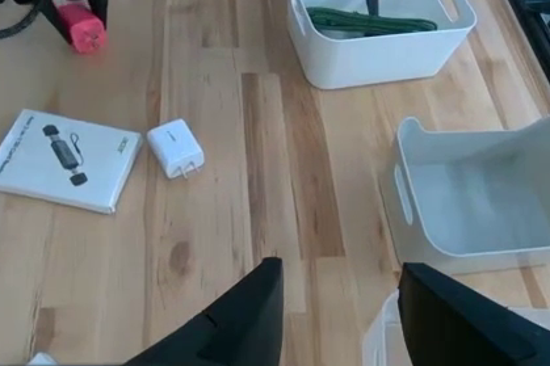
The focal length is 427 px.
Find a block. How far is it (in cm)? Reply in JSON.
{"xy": [81, 25], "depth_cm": 42.0}
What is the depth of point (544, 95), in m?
0.553
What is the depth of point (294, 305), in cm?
37.9
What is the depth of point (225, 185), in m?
0.421
